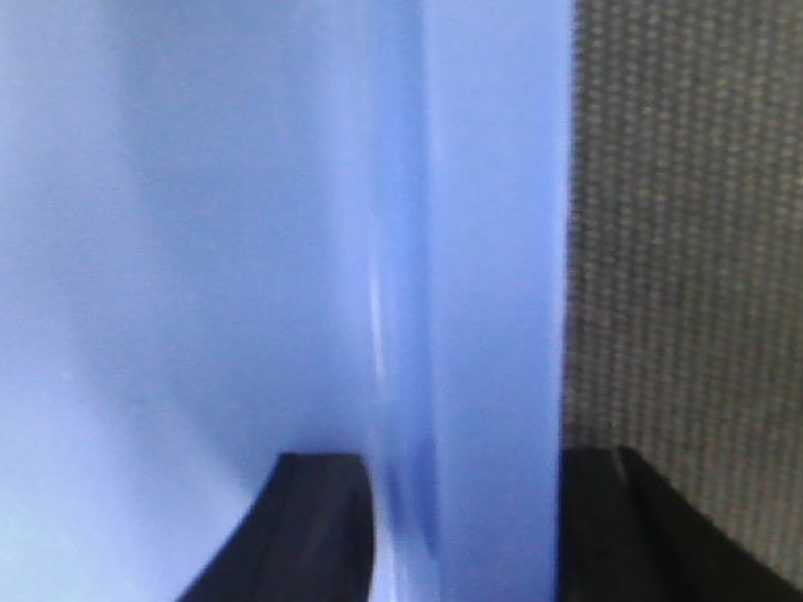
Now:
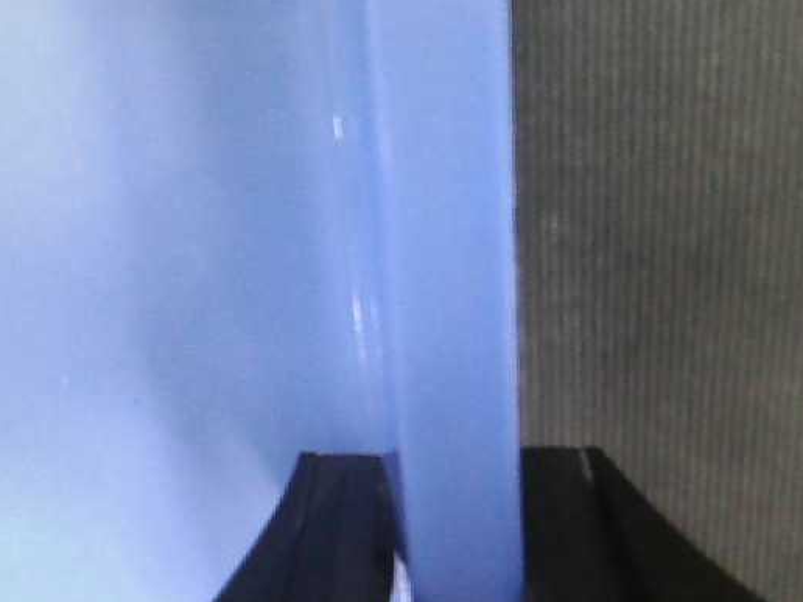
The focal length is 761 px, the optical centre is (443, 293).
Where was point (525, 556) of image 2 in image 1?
moved
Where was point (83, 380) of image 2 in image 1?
out of view
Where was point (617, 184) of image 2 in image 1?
[658, 341]
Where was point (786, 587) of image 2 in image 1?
out of view
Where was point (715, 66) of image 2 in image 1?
out of view
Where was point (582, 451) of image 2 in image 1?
on the gripper
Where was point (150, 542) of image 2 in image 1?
out of view
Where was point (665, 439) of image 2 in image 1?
out of view
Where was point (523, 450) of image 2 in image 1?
on the gripper
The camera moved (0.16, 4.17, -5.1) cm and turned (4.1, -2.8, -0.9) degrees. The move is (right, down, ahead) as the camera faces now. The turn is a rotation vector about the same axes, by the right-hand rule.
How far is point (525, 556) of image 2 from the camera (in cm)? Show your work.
In image 1: it moved, so can't triangulate
Depth by eye ≈ 8.5 cm
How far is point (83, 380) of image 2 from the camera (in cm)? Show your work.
In image 1: out of view, so can't triangulate
Depth by eye ≈ 11.7 cm
